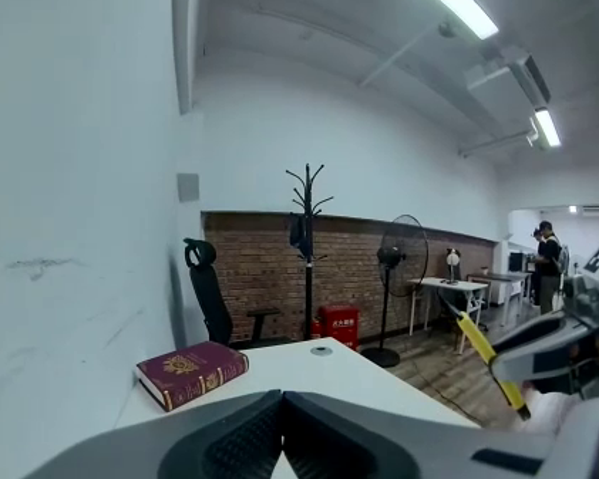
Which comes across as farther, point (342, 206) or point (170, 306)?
point (342, 206)

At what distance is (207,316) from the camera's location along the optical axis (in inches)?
37.70

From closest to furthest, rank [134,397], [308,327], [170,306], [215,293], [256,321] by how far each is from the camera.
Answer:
1. [134,397]
2. [170,306]
3. [215,293]
4. [256,321]
5. [308,327]

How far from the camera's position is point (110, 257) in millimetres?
363

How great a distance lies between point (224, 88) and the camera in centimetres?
182.3

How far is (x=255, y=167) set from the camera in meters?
1.89

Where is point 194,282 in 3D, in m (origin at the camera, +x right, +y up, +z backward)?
(-0.488, -0.185, -0.911)

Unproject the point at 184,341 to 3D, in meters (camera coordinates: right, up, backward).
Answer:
(-0.778, -0.667, -1.208)

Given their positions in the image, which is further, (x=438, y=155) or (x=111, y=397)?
(x=438, y=155)

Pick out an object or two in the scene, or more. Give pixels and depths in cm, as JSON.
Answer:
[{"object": "knife", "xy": [477, 337], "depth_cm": 16.9}]

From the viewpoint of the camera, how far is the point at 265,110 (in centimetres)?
196.6

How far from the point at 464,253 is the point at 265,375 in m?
4.30

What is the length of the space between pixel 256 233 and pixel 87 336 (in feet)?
5.87

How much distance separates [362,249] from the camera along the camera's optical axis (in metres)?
2.48

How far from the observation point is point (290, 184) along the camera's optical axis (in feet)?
6.61

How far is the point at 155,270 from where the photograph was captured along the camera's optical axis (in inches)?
29.26

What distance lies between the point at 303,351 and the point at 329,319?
58.91 inches

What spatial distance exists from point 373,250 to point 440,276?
1.51 m
